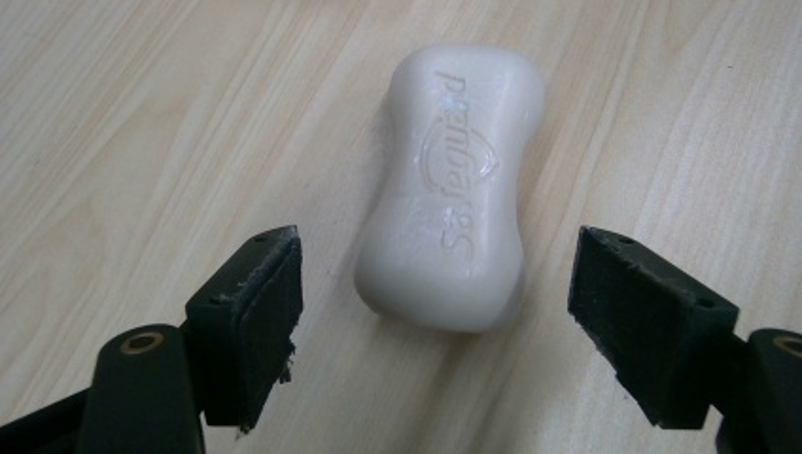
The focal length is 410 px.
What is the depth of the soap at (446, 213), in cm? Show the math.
Real span: about 8.8 cm
Opposite edges: (432, 328), (467, 47)
Apparent span = sqrt((467 - 432)^2 + (328 - 47)^2) = 283 px
Depth = focal length * real span / apparent span = 410 * 8.8 / 283 = 12.7 cm
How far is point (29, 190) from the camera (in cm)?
17.0
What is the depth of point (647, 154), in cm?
14.6
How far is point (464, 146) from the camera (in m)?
0.120
